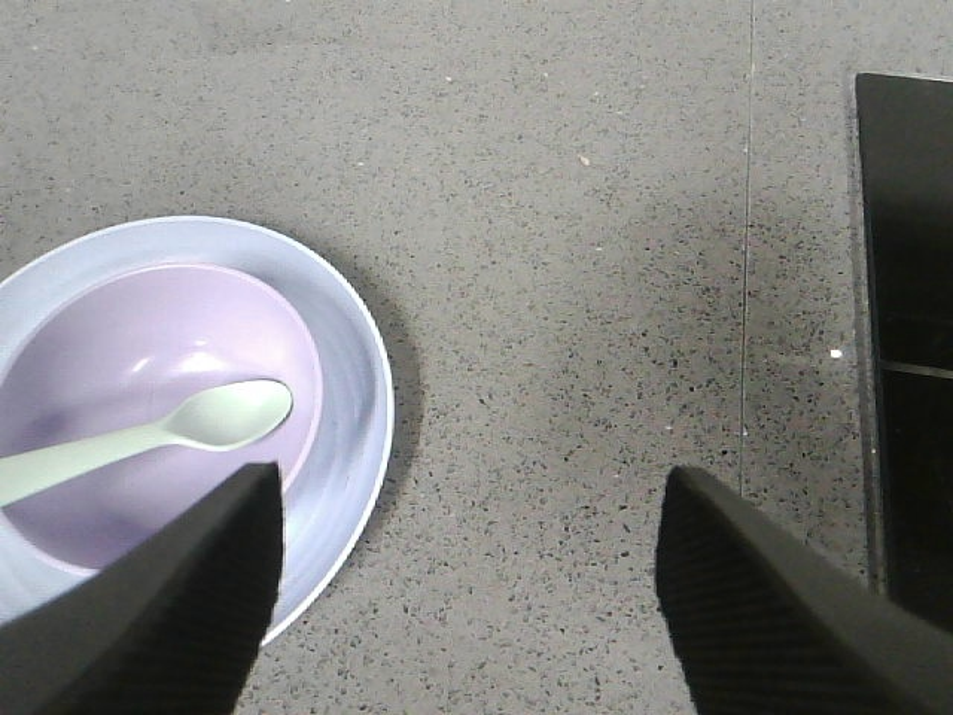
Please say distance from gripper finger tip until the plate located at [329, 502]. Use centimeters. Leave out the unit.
21.9

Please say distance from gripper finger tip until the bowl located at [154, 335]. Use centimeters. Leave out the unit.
27.3

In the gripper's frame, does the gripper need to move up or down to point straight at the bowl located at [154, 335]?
down

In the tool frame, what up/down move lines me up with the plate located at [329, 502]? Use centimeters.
11.5 down

